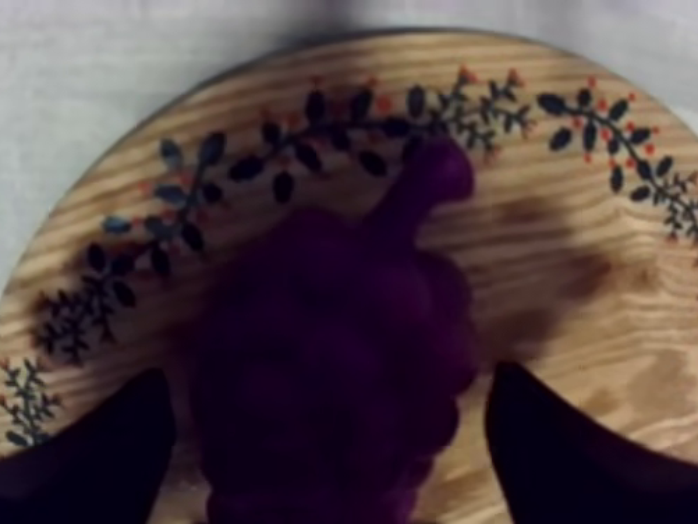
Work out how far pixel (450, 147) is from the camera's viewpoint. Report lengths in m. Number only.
0.11
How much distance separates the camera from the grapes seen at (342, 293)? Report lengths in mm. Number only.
103
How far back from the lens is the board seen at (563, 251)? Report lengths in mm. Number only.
147
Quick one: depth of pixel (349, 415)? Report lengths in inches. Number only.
4
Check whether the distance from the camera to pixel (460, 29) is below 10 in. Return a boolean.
True
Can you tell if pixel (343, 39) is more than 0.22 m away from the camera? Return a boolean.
False
